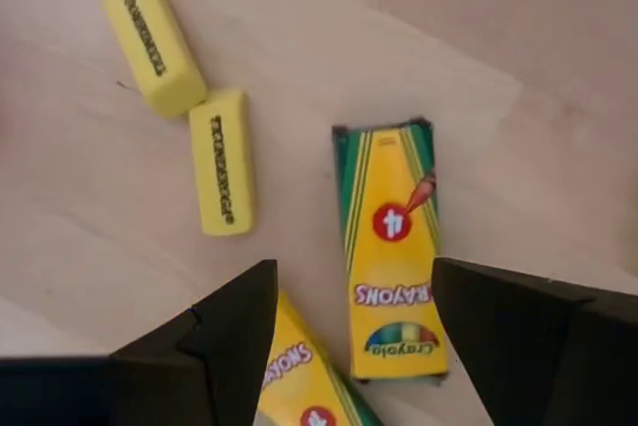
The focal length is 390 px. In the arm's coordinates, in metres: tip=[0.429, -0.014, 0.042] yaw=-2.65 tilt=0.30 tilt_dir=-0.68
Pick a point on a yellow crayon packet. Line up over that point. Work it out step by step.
Yellow crayon packet: pixel (390, 272)
Where the gripper would land: (364, 252)
Offset right in the image ≈ 0.011 m
Offset up in the image ≈ -0.008 m
Image right, in the arm's axes = (cos(yaw), sin(yaw)) = (cos(-2.65), sin(-2.65)) = (-0.882, -0.472)
Image up, in the arm's axes = (-sin(yaw), cos(yaw)) = (0.472, -0.882)
Move = offset right × image right + offset up × image up = 0.011 × (-0.882, -0.472) + (-0.008) × (0.472, -0.882) = (-0.013, 0.002) m
New position = tip + move = (0.429, -0.014) + (-0.013, 0.002) = (0.416, -0.012) m
Distance to move = √((-0.013)² + 0.002²) = 0.013 m
Lined up before the move (within 0.02 m)? 0.013 < 0.02, so yes
